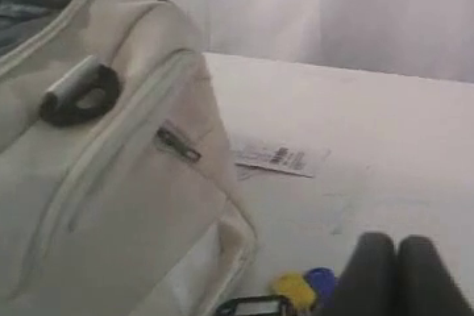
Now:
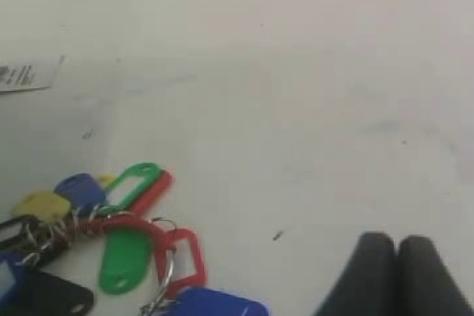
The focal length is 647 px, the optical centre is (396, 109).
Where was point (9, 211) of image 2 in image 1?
[267, 284]
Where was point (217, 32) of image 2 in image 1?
[453, 164]
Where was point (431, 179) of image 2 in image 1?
out of view
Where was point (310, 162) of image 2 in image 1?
out of view
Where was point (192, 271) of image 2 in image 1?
out of view
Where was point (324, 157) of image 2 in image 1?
out of view
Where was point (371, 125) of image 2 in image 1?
out of view
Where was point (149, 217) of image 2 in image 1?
out of view
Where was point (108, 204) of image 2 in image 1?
hidden
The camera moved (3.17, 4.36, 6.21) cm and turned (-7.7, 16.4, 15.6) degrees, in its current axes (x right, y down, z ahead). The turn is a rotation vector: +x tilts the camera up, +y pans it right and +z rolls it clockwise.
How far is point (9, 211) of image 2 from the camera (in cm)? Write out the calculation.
Match in image 1: (267, 284)
Lens distortion: too large to triangulate
Estimated depth ~ 38.6 cm
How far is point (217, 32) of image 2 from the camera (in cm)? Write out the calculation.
Match in image 1: (453, 164)
Lens distortion: small
With the camera's turn undone = (453, 164) rotated by (7.7, -16.4, -15.6) degrees = (269, 85)
Shift in y = 85 - 32 = 53 px
Pixels from centre = 85 - 109 = -24 px
Depth = (focal length * move down - pixels from centre * move ahead) / shift = (647 * 4.36 - (-24) * 6.21) / 53 = (2820.92 - (-149.04)) / 53 = 2969.96 / 53 = 56.0 cm
